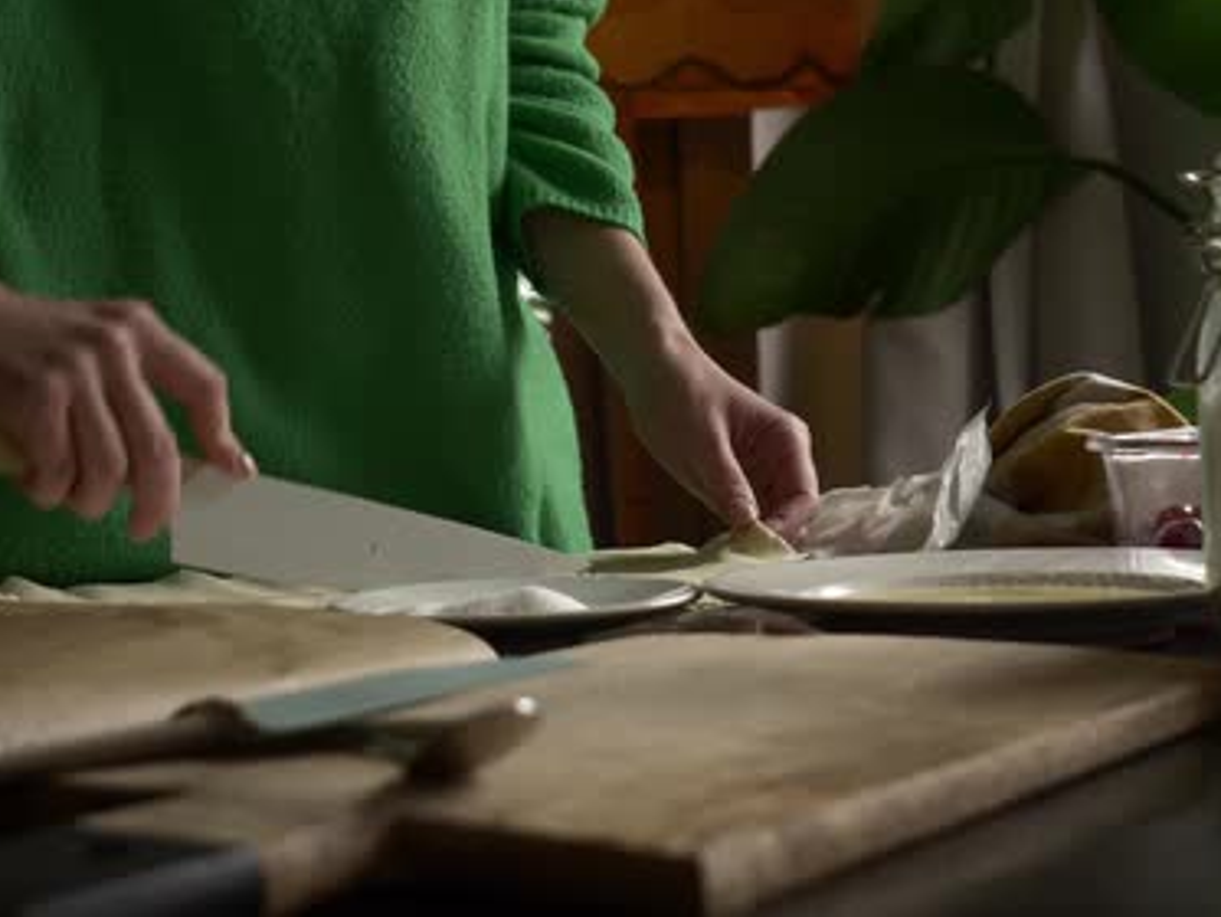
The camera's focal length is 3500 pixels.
Give me the depth of the knife located at x=270, y=522. (Unit: meters)
1.6 metres

Which object, the white plate located at x=980, y=581 or the point at x=584, y=234, has more distance to the camera?
the point at x=584, y=234

What's the camera depth reading for the point at x=31, y=194? (Unit: meters)
1.9 metres

